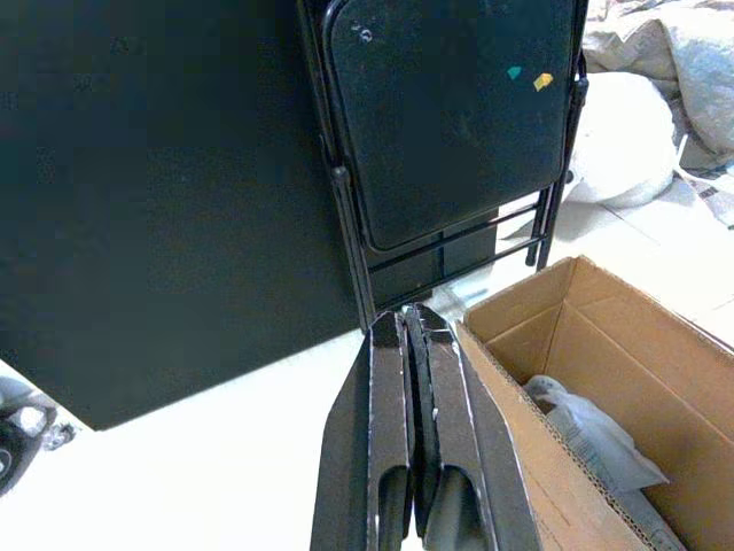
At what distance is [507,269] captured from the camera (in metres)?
1.123

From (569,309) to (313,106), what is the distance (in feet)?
1.419

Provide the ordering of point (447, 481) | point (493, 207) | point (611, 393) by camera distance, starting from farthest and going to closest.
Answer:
1. point (493, 207)
2. point (611, 393)
3. point (447, 481)

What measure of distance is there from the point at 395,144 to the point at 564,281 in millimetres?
291

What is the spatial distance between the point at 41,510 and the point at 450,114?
1.009 meters

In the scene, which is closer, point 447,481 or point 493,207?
point 447,481

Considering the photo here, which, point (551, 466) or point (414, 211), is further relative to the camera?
point (414, 211)

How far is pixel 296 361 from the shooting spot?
1.018m

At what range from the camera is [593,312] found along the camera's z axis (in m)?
0.586

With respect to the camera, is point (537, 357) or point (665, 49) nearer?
point (537, 357)

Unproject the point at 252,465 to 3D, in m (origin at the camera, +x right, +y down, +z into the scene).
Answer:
(-0.223, 0.358, 0.869)

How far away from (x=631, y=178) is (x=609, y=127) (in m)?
0.126

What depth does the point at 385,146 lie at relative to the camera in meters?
0.647

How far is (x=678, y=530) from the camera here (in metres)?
0.626

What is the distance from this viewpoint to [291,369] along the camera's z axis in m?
1.006

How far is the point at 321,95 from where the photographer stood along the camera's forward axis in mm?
590

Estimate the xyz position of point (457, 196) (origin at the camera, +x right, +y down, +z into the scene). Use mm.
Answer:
(135, -122, 745)

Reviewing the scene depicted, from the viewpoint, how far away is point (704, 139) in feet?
3.568

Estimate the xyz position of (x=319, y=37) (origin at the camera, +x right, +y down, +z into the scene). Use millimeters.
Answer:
(-63, -279, 552)

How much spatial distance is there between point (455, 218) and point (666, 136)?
0.632 meters

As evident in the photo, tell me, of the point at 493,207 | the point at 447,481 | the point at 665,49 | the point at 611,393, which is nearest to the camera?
the point at 447,481

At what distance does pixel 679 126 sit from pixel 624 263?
36.0 cm

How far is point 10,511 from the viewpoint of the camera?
0.878 metres
